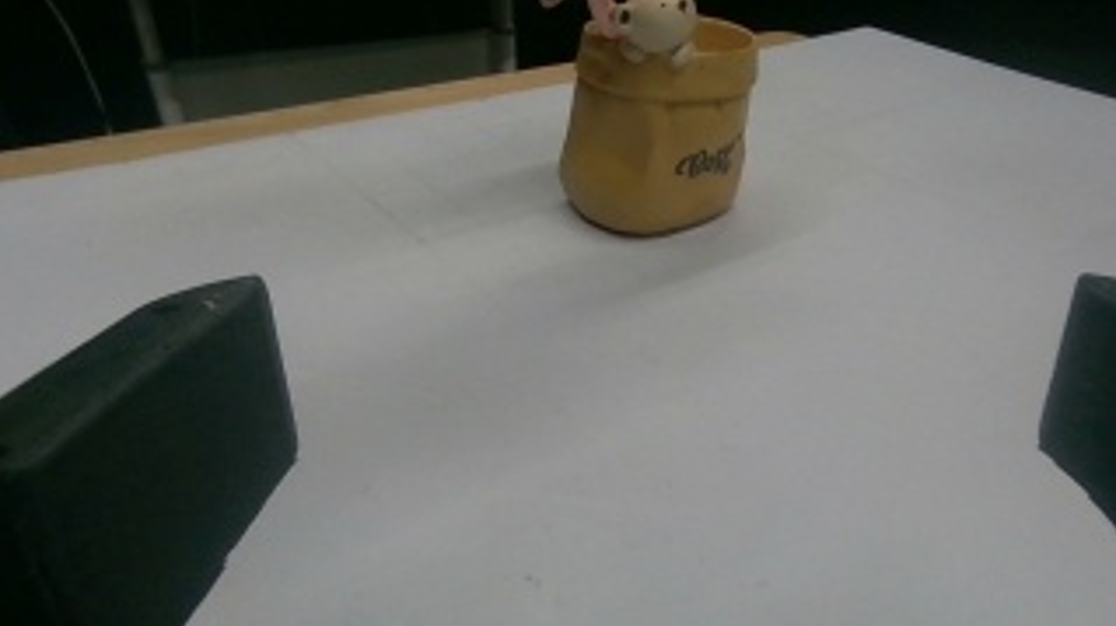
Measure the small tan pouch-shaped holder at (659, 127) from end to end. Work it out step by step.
True size ~ 7.4 cm
Edge pixels: (640, 237), (668, 57)
Apparent size = sqrt((668 - 640)**2 + (237 - 57)**2) = 182 px
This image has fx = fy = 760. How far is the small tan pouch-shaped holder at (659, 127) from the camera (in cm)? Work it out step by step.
Distance = focal length * true size / apparent size = 760 * 7.4 / 182 = 30.9 cm
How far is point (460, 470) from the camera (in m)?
0.215
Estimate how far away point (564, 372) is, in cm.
25.5
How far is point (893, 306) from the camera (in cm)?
30.4
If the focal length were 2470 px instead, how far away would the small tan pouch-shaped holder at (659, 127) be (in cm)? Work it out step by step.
Distance = focal length * true size / apparent size = 2470 * 7.4 / 182 = 100.4 cm
